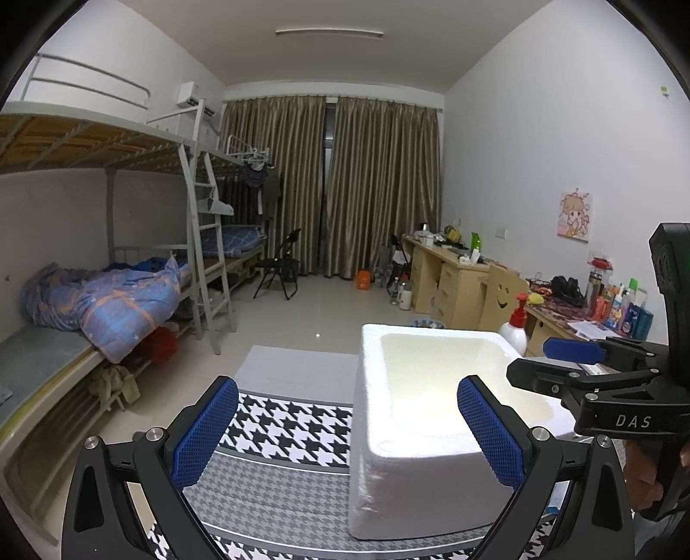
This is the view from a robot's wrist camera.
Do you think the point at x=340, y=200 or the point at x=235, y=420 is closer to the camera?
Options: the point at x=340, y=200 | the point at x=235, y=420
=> the point at x=235, y=420
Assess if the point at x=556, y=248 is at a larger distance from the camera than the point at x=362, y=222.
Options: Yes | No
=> No
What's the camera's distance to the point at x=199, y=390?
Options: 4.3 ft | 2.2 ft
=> 4.3 ft
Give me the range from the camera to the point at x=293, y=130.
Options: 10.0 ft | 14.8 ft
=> 10.0 ft
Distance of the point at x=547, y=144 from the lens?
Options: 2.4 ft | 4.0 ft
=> 4.0 ft
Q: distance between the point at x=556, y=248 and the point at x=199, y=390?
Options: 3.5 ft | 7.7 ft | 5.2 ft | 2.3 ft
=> 7.7 ft
